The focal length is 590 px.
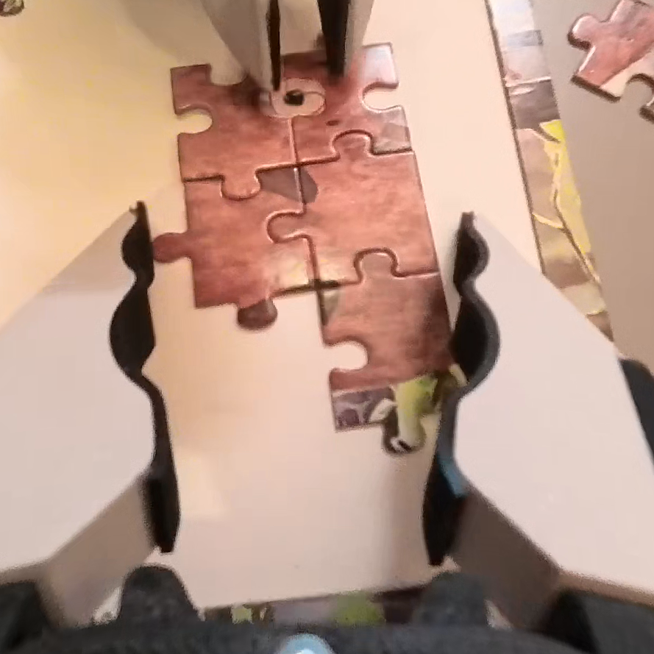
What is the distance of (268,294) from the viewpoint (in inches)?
5.91

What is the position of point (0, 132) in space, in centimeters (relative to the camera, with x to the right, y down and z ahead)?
(-9.1, -5.5, 15.7)

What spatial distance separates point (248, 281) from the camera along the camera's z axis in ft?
0.494

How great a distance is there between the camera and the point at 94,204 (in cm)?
15.4

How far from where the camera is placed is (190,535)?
0.142 metres

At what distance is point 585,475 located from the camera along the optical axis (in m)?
0.074

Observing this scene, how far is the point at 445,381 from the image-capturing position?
0.482ft

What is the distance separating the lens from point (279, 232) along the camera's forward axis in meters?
0.153

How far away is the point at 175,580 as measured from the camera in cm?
6.2

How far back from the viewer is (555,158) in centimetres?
15.6
